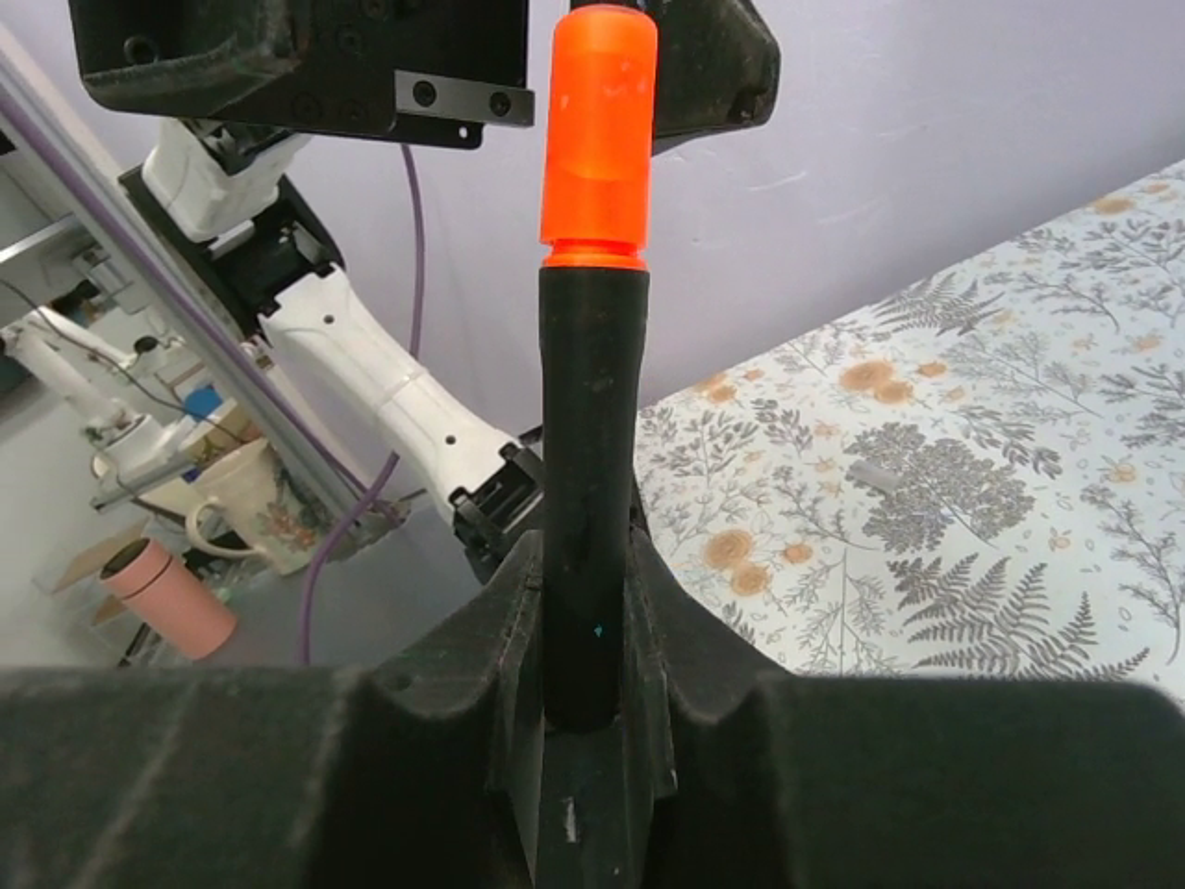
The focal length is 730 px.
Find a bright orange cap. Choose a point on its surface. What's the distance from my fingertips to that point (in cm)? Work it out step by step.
Where the fingertips would meet: at (586, 546), depth ≈ 14.9 cm
Bright orange cap: at (597, 130), depth ≈ 10.1 cm
Forward = object depth − fingertip depth = 10.1 − 14.9 = -4.8 cm
Right of the fingertips ≈ 0.2 cm
Down from the fingertips ≈ -6.4 cm
Distance = √(forward² + right² + down²) = √((-4.8)² + 0.2² + (-6.4)²) = 8.0 cm
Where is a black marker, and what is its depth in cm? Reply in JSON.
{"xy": [593, 482], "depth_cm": 11.0}
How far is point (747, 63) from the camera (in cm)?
13.3
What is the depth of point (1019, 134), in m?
0.700
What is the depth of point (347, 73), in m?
0.163
